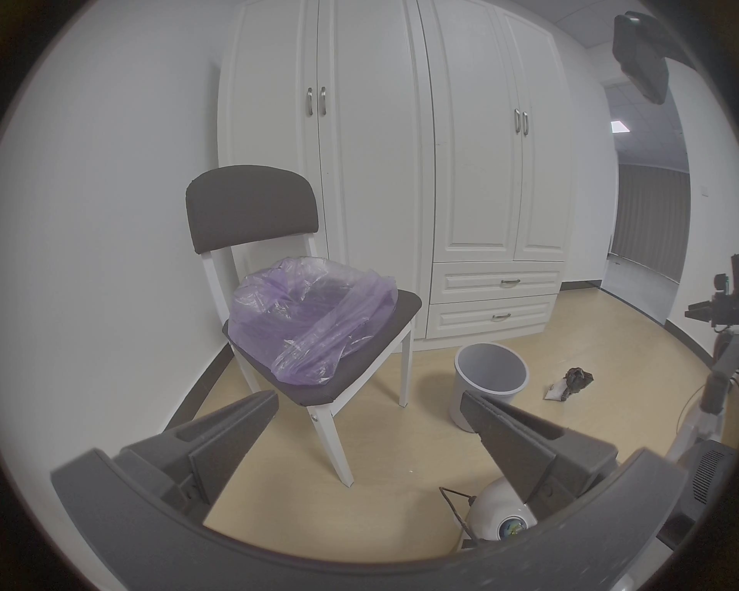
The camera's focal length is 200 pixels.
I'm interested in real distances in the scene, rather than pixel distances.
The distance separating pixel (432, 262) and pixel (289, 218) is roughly 53.7 cm.
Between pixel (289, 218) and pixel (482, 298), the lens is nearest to pixel (289, 218).
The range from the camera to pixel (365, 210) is 66.6 cm.
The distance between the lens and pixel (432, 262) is 75.7 cm.
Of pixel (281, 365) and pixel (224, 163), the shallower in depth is pixel (281, 365).
